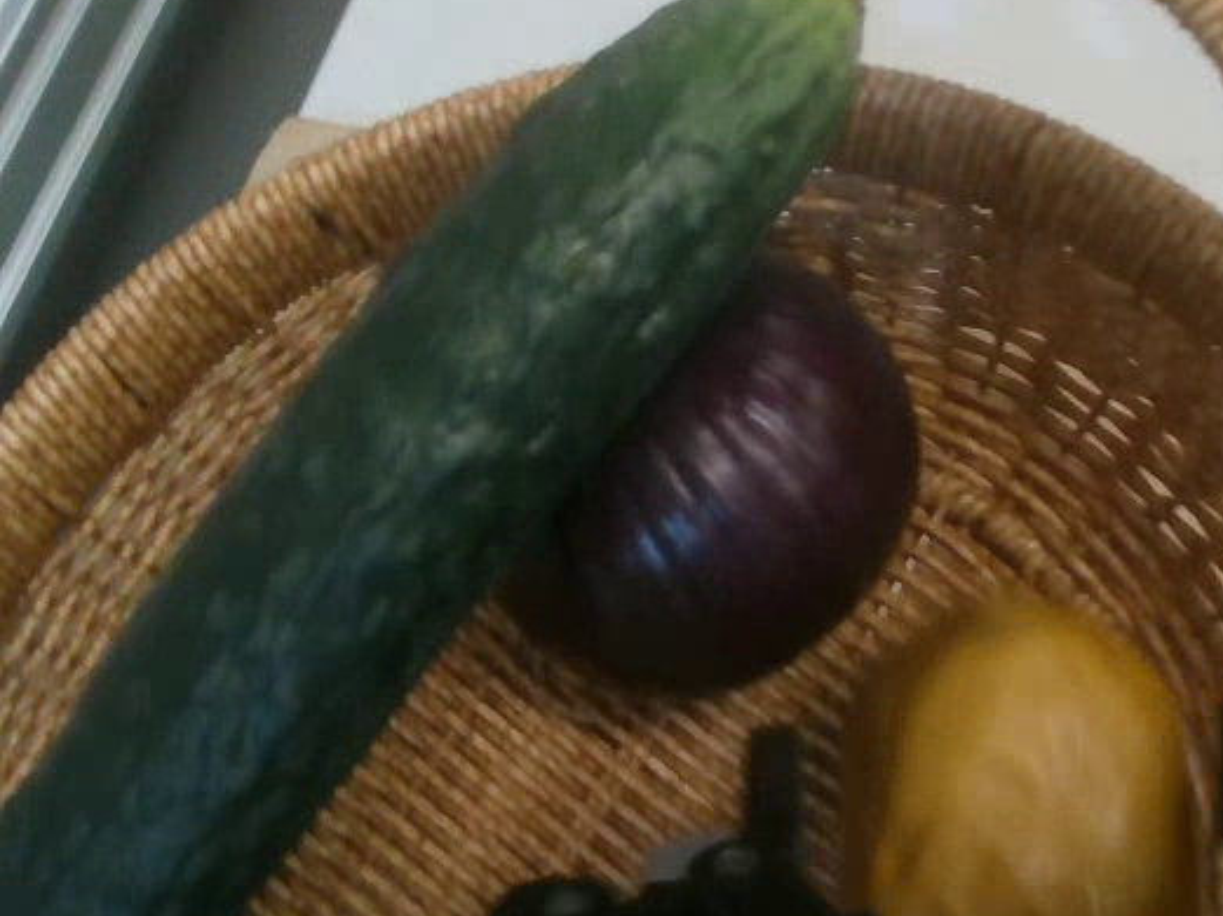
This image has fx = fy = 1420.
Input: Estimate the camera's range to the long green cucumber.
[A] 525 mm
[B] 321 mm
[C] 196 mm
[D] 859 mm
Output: [C] 196 mm
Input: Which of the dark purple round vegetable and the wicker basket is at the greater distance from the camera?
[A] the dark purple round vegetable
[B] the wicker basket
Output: [B] the wicker basket
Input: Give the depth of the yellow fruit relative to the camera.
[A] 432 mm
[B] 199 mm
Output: [B] 199 mm
